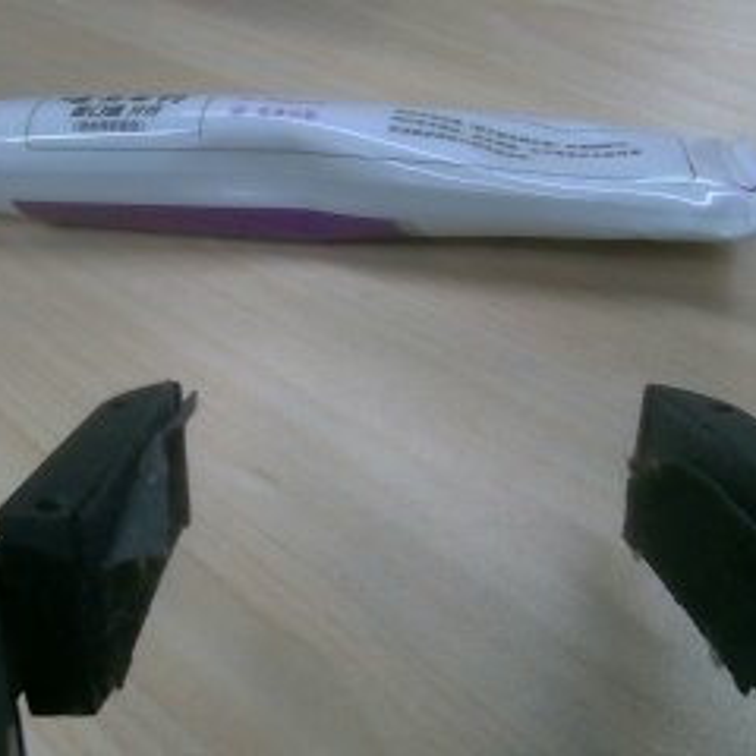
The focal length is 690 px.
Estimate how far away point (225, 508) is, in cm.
13.9
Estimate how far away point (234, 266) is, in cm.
17.2
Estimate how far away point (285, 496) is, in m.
0.138
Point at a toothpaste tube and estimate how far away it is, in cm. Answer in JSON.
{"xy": [357, 165], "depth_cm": 14.9}
